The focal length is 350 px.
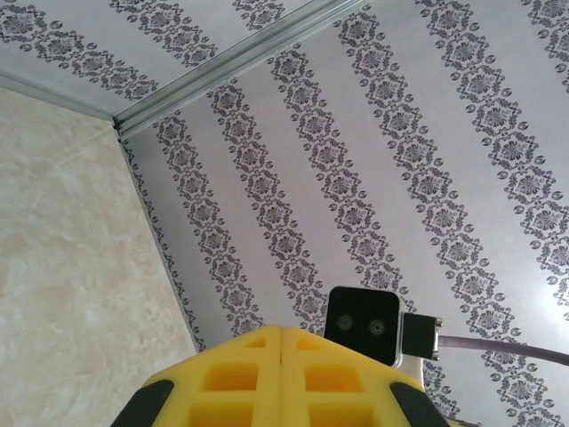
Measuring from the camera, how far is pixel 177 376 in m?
0.065

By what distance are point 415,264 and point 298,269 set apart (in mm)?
204

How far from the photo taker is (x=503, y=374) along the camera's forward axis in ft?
1.839

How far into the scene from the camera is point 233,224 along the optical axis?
679 mm

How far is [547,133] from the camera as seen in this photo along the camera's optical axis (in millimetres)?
537

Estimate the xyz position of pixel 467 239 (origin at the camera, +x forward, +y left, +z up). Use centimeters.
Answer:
(57.0, -30.9, -3.8)

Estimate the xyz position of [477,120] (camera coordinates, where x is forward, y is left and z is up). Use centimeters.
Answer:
(56.4, -32.4, 15.6)

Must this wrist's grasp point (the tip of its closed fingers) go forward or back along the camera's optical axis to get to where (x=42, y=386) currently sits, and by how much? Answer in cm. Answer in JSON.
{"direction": "forward", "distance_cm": 26.0}

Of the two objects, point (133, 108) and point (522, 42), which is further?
point (133, 108)

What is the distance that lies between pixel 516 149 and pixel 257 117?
0.441 m

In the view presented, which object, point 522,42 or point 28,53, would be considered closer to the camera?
point 28,53

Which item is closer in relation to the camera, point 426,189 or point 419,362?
point 419,362

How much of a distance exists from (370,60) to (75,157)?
1.674 feet

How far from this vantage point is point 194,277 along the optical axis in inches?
27.45

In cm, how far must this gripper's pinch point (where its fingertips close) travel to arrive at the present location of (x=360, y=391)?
3.3

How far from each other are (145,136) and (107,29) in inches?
10.09

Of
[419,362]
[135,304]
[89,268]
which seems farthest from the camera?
[135,304]

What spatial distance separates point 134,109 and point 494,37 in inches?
25.83

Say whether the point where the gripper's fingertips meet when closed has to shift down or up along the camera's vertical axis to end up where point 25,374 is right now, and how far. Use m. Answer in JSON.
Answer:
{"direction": "down", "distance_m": 0.122}

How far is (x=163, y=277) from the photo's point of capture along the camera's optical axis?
0.611 meters

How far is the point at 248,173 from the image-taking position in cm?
67.0

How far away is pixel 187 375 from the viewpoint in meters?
0.066

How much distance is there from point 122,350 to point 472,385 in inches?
21.68

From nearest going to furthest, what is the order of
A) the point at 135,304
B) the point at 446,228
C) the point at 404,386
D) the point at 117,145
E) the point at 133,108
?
the point at 404,386 < the point at 135,304 < the point at 446,228 < the point at 117,145 < the point at 133,108

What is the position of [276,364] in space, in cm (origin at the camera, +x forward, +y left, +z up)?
(7.0, 0.1, -3.0)

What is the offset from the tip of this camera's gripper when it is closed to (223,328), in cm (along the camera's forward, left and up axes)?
(58.9, 10.8, -18.5)

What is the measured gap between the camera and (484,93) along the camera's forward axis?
560mm
